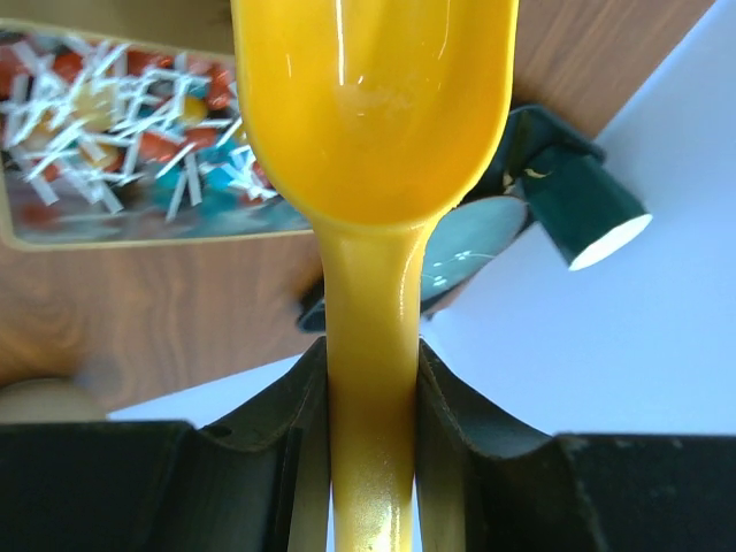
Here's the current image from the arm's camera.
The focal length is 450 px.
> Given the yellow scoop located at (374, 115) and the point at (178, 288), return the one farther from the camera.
point at (178, 288)
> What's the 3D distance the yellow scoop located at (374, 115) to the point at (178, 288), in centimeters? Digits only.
33.4
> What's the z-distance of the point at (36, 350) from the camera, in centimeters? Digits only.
37.2
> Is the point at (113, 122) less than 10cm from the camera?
no
